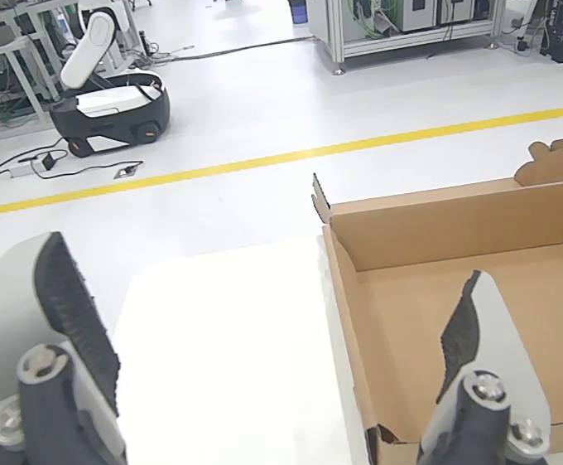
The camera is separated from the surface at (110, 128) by 239 centimeters.
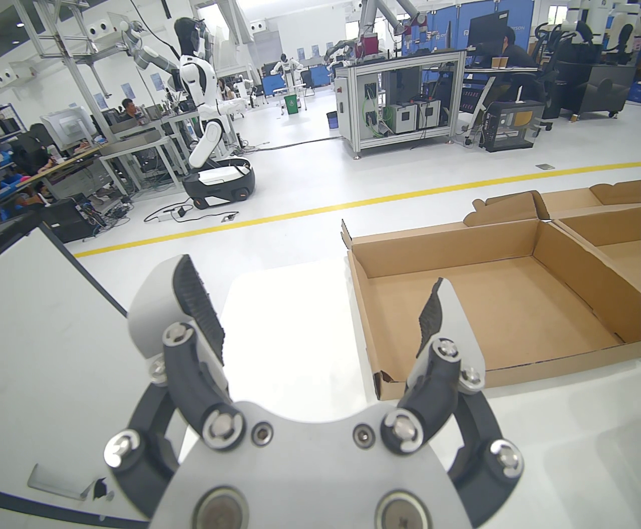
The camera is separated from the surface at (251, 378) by 33 centimeters.
